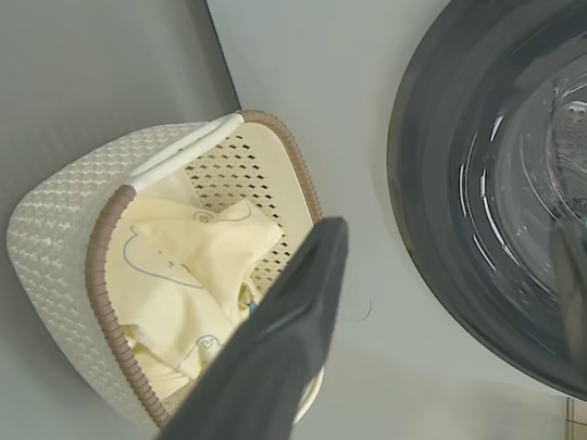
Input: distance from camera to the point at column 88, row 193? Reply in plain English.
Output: I'd estimate 17 inches.
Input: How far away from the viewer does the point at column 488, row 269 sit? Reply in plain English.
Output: 20 inches, roughly.
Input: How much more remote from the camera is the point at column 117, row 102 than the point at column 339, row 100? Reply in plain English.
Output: That's about 4 inches.
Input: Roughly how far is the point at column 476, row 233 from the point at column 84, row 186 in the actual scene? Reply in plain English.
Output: Somewhere around 13 inches.
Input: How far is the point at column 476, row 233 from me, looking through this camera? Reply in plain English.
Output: Estimated at 20 inches.
